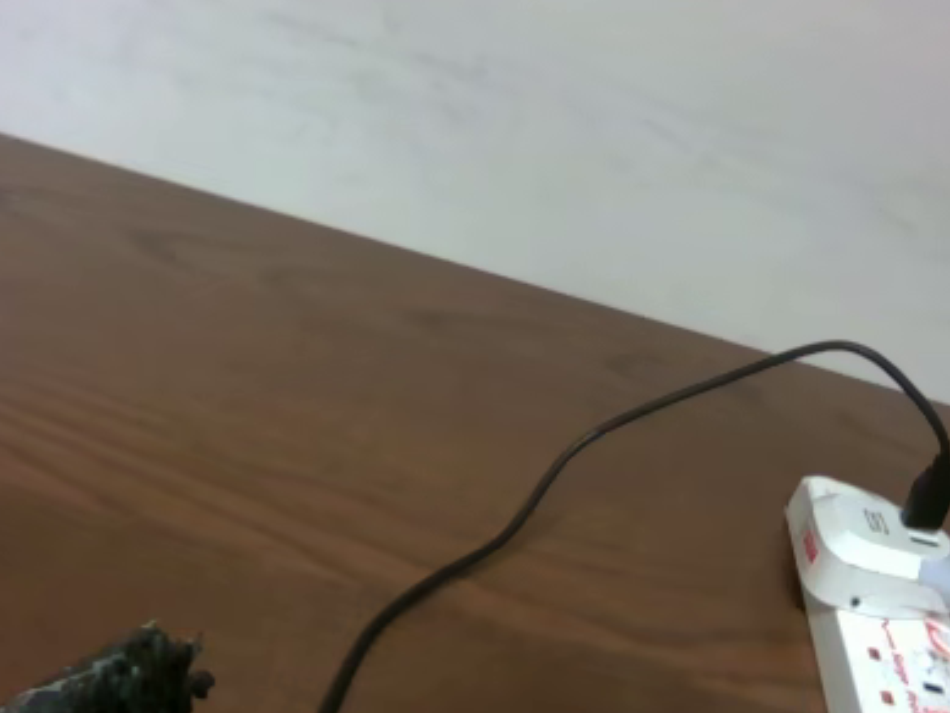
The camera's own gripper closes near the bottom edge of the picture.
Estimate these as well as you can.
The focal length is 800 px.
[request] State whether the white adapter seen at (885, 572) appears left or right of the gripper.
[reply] Right
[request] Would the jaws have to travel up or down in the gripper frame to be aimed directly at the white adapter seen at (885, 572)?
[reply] Down
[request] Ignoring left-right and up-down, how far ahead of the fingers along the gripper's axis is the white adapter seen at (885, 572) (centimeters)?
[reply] Approx. 19.9 cm
